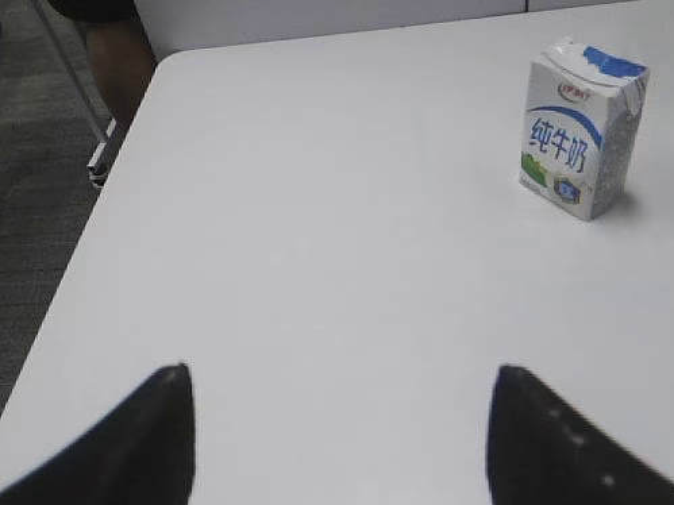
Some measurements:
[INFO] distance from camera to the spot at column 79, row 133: 169 centimeters
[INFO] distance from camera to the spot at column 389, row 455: 37 centimeters
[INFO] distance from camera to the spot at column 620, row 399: 38 centimeters
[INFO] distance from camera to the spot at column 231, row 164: 55 centimeters
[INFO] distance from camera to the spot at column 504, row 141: 53 centimeters
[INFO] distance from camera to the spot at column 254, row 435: 38 centimeters
